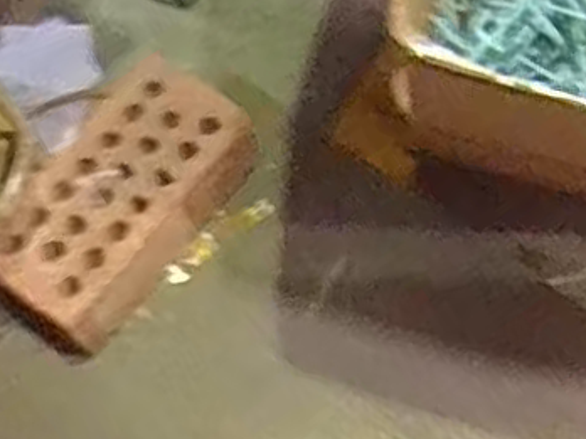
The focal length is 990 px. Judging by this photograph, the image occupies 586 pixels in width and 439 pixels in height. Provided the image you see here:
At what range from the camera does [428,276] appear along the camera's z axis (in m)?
0.860

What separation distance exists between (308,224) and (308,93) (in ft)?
0.897

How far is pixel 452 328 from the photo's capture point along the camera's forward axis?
2.763ft

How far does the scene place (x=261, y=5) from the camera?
114.5 cm

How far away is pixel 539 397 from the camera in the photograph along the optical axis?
818 mm

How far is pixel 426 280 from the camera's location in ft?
2.815

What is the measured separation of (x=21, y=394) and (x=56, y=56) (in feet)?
1.417

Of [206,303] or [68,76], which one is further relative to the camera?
[68,76]

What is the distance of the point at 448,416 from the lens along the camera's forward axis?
812mm

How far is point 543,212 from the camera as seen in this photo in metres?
0.993

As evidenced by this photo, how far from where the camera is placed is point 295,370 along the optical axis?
2.732ft

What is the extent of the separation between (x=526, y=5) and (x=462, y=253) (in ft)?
0.837

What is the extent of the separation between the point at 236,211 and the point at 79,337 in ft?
0.597

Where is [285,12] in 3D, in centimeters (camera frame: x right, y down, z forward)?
(-0.9, -24.0, 114.8)

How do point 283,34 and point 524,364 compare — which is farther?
point 283,34

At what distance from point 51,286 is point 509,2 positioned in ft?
1.643

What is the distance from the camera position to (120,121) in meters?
0.838

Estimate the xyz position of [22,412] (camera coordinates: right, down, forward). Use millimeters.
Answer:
(-226, 162, 831)

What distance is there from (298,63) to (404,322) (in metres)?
0.399

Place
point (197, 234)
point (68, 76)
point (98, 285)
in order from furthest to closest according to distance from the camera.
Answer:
point (68, 76) → point (197, 234) → point (98, 285)

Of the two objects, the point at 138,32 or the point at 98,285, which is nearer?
the point at 98,285

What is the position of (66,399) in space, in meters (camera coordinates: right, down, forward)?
(-0.190, 0.151, 0.834)

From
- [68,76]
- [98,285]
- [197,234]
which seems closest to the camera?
[98,285]
